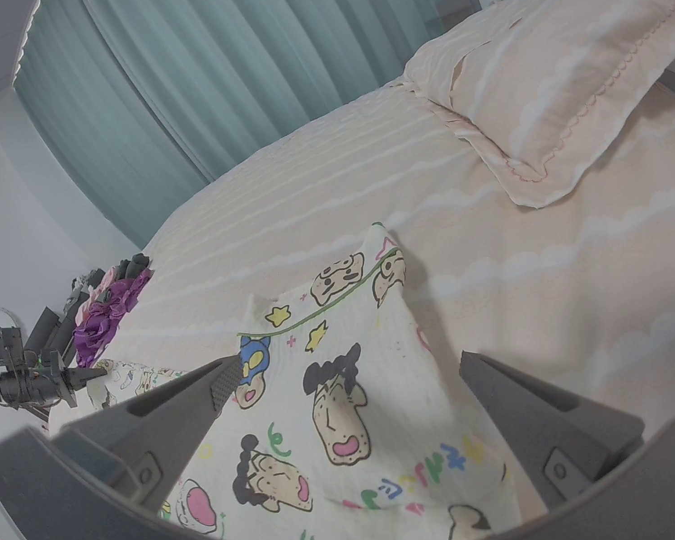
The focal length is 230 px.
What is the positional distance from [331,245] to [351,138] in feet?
1.039

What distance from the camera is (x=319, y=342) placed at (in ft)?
0.519

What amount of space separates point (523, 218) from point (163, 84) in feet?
5.880

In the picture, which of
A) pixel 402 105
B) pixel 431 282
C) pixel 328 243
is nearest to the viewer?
pixel 431 282

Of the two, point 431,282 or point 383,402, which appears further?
point 431,282

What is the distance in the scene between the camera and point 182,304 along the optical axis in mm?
328

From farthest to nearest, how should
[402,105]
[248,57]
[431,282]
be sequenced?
[248,57], [402,105], [431,282]

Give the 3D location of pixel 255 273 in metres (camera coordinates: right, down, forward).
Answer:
(-0.096, 0.005, 0.268)

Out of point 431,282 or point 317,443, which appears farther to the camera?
point 431,282

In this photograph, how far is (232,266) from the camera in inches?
12.37

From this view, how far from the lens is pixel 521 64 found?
0.124 metres

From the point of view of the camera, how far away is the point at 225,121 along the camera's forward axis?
3.738ft

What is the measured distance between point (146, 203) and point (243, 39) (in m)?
1.574

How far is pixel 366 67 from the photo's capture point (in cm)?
89.7

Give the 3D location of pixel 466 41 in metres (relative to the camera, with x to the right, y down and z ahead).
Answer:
(0.217, -0.379, 0.246)

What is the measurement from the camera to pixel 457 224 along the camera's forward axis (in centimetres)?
15.9

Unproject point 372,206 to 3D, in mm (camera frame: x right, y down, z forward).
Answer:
(36, -64, 231)

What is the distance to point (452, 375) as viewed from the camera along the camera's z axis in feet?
0.347

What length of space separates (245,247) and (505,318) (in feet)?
1.065

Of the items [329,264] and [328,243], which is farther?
[328,243]

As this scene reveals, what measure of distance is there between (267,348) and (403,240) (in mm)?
136

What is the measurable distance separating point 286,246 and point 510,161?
25.0 cm

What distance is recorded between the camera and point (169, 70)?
882mm
